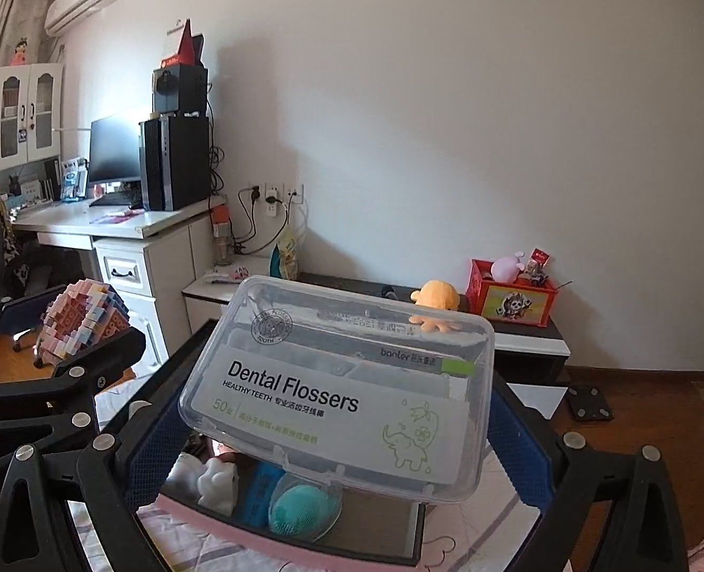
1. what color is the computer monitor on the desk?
the monitor is black.
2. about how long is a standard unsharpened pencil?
a new pencil is about 19 cm long, or roughly 7.5 inches.
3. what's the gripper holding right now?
it's holding a clear plastic box of dental flossers.
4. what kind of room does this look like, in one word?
bedroom
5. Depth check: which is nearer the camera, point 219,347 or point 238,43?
point 219,347
